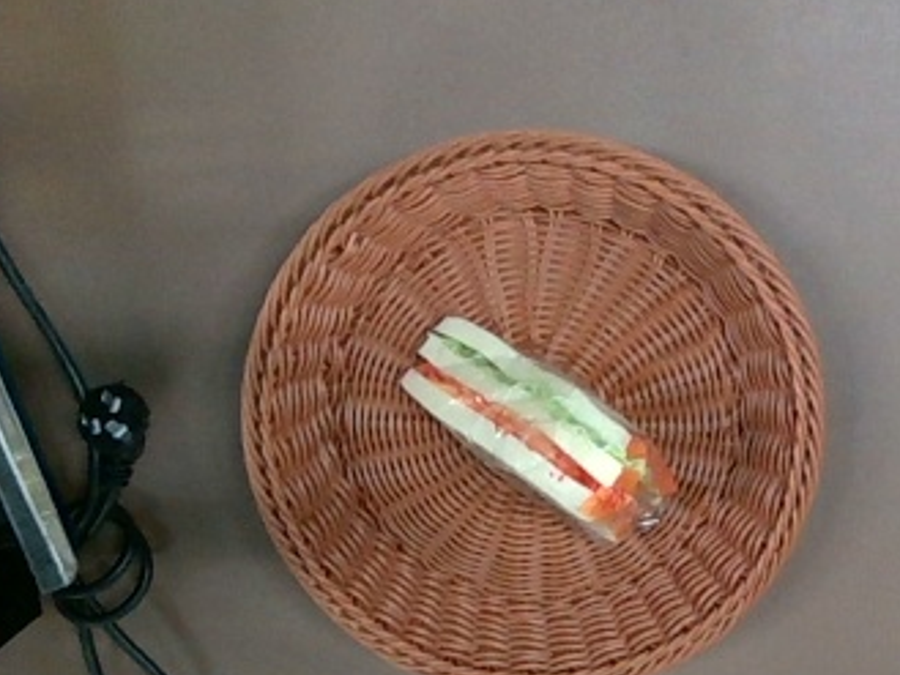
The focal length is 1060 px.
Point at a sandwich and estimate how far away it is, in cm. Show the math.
Position in the image: (537, 430)
Opposite edges: (510, 471), (573, 385)
Size in the image = √((573 − 510)² + (471 − 385)²) = 107 px
Real size ≈ 4.9 cm
Distance = focal length × real size ÷ size in the image = 1060 × 4.9 ÷ 107 = 48.5 cm
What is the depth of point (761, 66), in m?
0.540
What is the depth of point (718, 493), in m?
0.581
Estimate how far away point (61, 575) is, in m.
0.515
